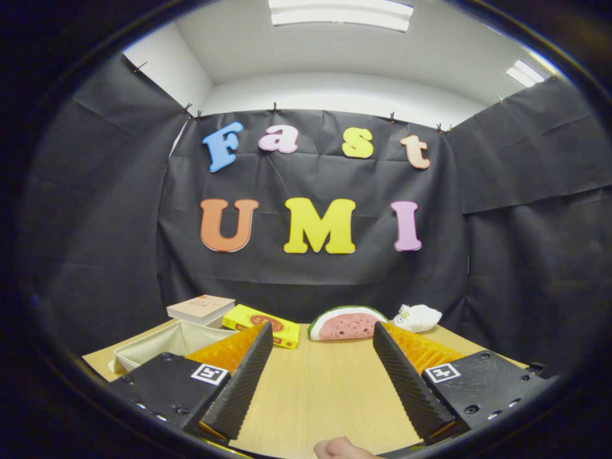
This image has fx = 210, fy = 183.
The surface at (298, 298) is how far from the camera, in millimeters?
Roughly 950 mm from the viewpoint.

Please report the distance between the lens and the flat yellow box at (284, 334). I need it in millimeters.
Looks like 613 mm.

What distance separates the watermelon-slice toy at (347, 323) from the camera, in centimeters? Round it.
The camera is 64 cm from the watermelon-slice toy at (347, 323).

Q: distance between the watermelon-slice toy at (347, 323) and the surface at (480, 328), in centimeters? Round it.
My estimate is 84 cm.

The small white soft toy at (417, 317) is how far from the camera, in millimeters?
Depth: 608 mm.

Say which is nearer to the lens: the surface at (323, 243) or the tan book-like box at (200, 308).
The tan book-like box at (200, 308).

